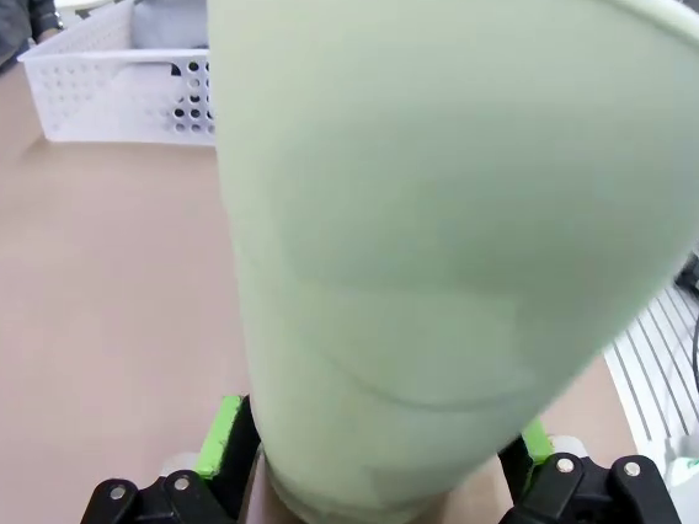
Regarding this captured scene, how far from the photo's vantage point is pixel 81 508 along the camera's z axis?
0.12 metres

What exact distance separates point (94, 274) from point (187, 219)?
6.4 centimetres

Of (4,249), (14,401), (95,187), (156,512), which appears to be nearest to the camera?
(156,512)

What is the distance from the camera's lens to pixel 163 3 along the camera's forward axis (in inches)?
14.80

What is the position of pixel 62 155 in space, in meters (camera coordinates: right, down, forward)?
(-0.214, -0.082, 0.278)

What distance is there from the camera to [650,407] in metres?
0.36

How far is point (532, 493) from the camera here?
0.08m

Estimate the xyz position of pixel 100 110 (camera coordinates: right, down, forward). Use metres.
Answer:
(-0.182, -0.113, 0.278)

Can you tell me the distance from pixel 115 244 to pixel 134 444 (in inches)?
4.68

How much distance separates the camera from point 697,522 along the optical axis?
20.3 cm

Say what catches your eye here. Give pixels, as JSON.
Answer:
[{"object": "cup", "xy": [437, 233]}]

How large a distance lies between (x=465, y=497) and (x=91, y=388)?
15.7 centimetres

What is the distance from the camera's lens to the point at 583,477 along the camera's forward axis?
8.7cm

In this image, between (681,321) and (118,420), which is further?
(681,321)

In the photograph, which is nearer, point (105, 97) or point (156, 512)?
point (156, 512)

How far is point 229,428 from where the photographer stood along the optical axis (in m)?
0.11

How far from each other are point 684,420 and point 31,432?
530 millimetres

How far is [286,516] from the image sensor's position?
0.441 feet
